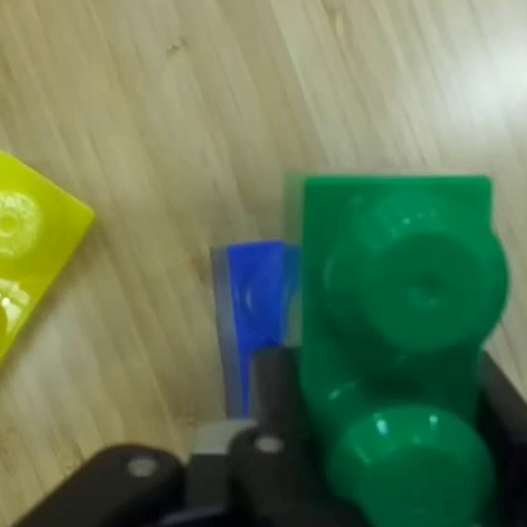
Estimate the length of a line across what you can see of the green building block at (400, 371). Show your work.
Actual size ≈ 2.9 cm
Edges: (299, 371), (477, 371)
Size in the image = 477 - 299 = 178 px
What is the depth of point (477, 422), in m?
0.148
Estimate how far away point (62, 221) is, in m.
0.225
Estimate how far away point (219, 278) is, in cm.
25.6
